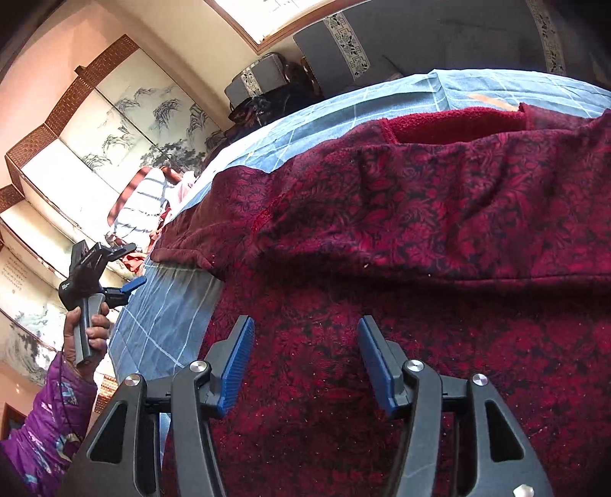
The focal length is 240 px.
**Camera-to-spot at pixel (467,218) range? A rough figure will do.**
about 12 cm

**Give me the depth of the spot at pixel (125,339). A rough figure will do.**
about 39 cm

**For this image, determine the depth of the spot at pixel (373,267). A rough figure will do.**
about 14 cm

